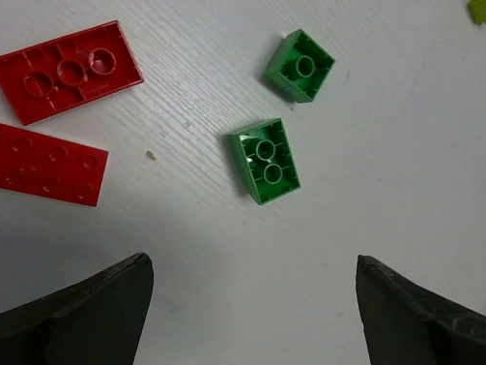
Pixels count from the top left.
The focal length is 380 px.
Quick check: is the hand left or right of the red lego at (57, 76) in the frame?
Right
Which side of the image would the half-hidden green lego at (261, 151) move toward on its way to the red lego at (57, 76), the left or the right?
Left
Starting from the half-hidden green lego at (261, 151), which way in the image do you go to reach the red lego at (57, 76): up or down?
Up
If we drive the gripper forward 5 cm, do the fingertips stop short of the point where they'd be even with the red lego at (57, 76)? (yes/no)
Yes
